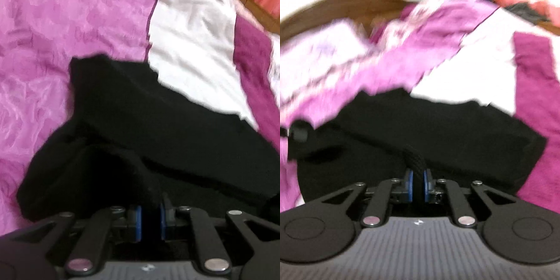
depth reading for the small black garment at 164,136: 0.285 m
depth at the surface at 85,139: 0.234 m
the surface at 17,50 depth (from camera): 0.288 m
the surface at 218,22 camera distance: 0.697 m
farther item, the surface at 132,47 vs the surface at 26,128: the surface at 132,47
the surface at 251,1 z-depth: 1.949 m
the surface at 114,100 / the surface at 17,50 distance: 0.172 m
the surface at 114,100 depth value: 0.274 m
